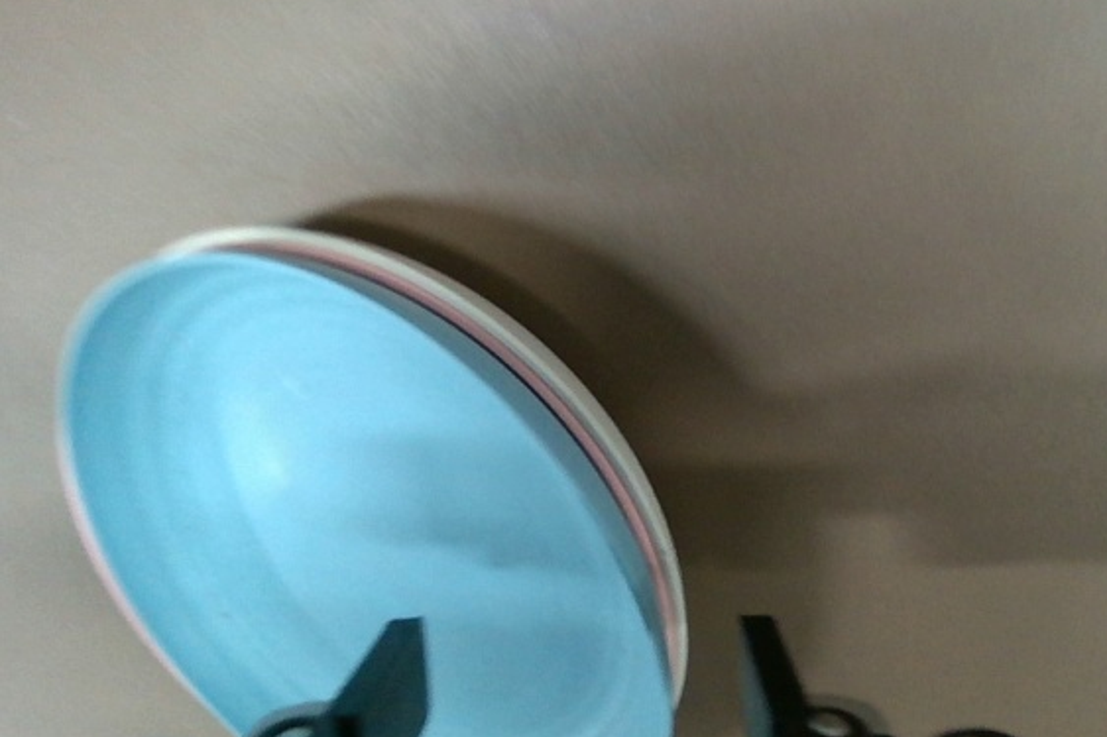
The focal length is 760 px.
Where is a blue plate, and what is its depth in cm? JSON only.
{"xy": [354, 521], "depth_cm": 20.5}
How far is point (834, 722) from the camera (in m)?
0.111
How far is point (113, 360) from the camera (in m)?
0.184
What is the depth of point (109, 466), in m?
0.197
